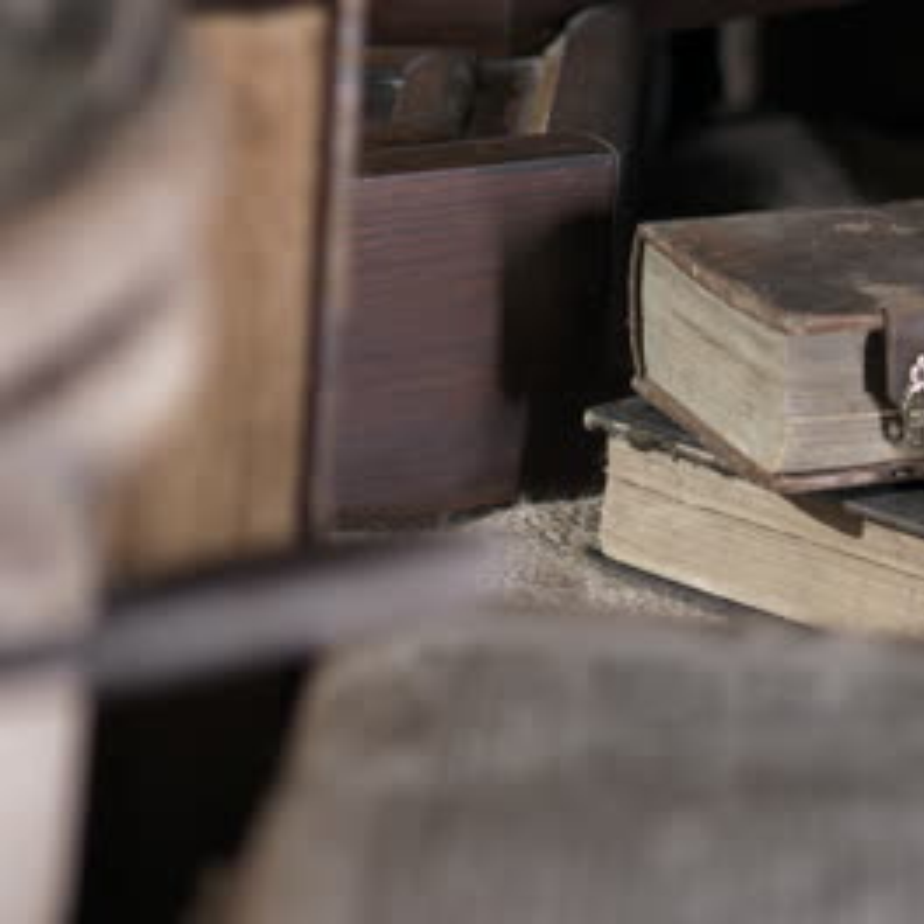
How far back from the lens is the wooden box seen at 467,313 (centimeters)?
105.7 centimeters.

